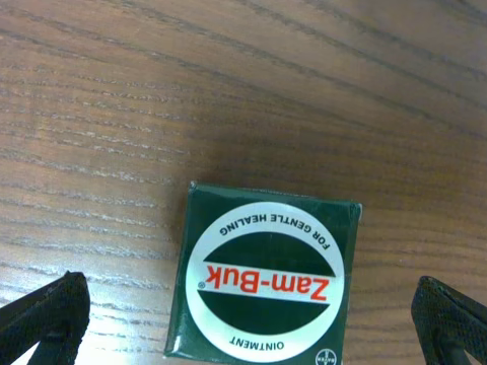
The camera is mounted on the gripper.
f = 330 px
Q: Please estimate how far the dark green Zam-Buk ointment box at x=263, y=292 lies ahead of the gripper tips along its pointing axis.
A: Approx. 15 mm.
